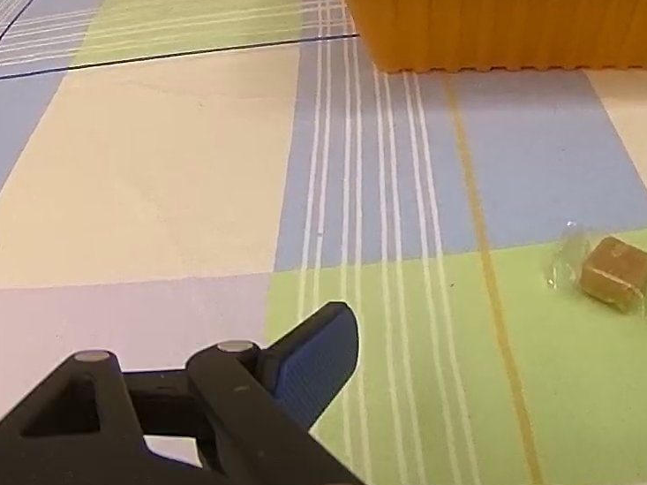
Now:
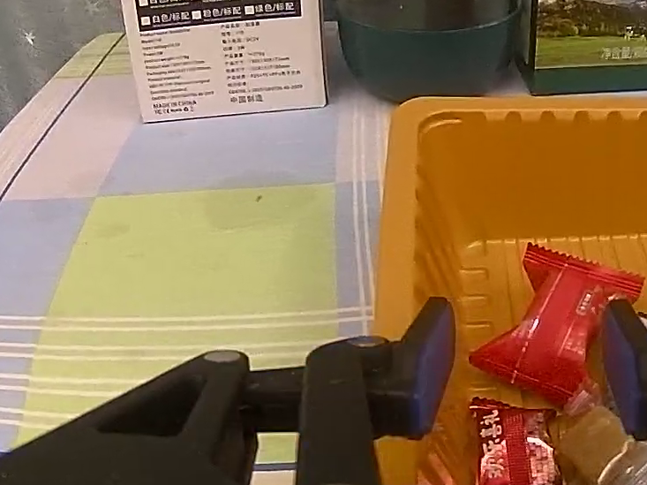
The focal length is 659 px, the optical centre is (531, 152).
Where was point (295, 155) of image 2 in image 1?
out of view
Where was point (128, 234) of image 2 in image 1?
out of view
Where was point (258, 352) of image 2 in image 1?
[248, 4]
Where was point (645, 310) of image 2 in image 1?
out of view
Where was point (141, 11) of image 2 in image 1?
out of view
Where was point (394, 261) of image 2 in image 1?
out of view
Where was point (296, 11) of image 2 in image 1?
out of view
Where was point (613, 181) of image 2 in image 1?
out of view
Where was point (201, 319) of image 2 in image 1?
out of view
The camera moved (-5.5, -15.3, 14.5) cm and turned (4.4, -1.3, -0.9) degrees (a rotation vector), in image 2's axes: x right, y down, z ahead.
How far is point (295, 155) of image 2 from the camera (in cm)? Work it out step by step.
In image 1: out of view, so can't triangulate
Depth by eye ≈ 37.8 cm
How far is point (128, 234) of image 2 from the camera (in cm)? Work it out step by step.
In image 1: out of view, so can't triangulate
Depth by eye ≈ 30.3 cm
